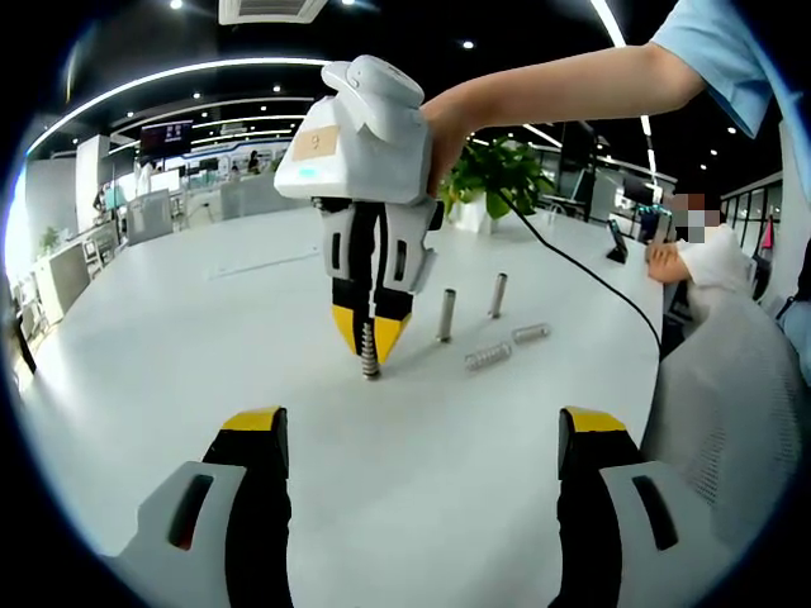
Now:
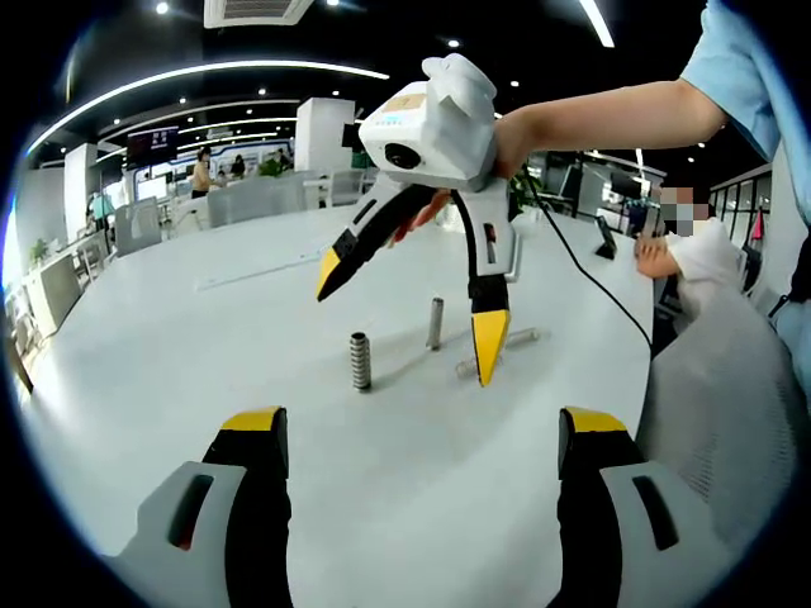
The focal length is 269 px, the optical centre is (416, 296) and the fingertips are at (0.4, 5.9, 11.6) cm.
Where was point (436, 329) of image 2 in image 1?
[447, 321]
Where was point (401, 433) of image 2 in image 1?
[407, 423]
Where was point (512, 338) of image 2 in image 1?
[522, 333]
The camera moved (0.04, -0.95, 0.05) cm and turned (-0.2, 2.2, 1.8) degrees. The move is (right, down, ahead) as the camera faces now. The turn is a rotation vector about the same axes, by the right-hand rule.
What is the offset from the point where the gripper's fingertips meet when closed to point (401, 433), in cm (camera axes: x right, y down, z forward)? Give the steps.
Same point in image 1: (407, 423)
Lens distortion: too large to triangulate
Depth by eye: about 19.0 cm
Right of the camera: about -1.2 cm
Down from the camera: about 10.8 cm
Offset = (right, down, depth) - fingertips = (-1.2, 10.8, 19.0) - (0.4, 5.9, 11.6) = (-1.6, 4.9, 7.4) cm
Would closing now pinch that exact spot? no
